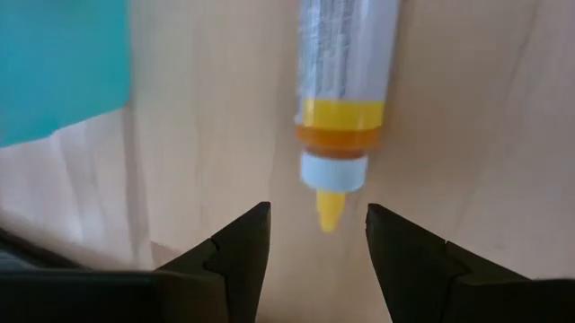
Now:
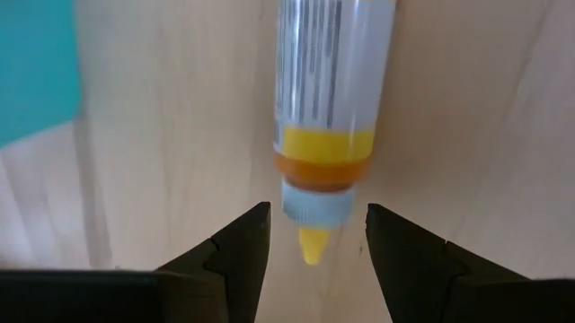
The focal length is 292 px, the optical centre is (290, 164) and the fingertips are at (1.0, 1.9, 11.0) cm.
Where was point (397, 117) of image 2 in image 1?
[403, 107]
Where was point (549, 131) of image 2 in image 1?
[545, 112]
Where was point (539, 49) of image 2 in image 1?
[534, 34]
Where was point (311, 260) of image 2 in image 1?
[328, 227]
